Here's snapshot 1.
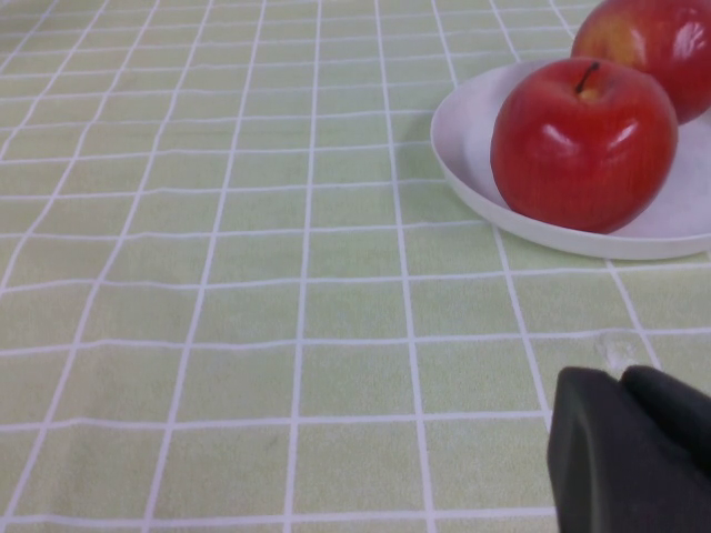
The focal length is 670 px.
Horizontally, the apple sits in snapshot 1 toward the right.
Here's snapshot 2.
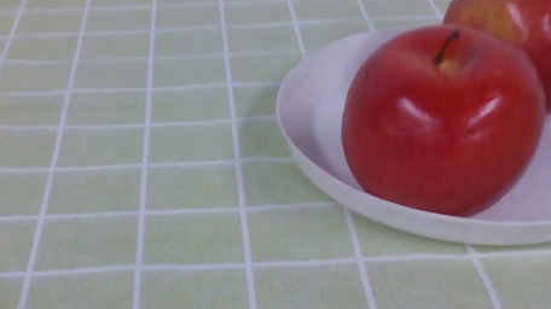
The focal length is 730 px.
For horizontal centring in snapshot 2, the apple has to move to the left.
